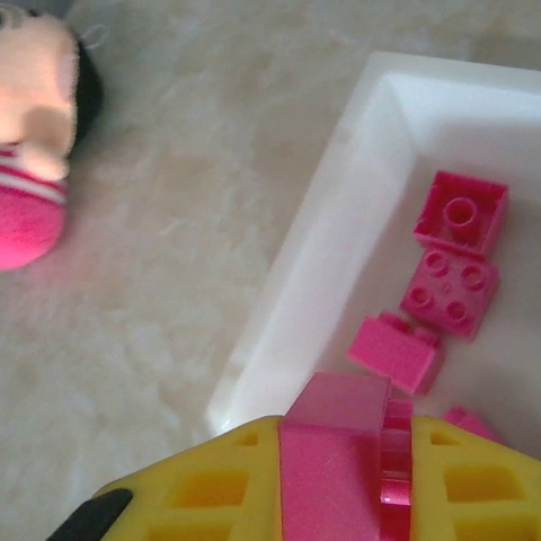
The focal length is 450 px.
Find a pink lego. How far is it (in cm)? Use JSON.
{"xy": [451, 290], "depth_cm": 18.3}
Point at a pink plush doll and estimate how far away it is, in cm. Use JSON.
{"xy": [35, 81], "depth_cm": 27.6}
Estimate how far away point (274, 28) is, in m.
0.29
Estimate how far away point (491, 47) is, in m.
0.23
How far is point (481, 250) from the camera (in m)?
0.18
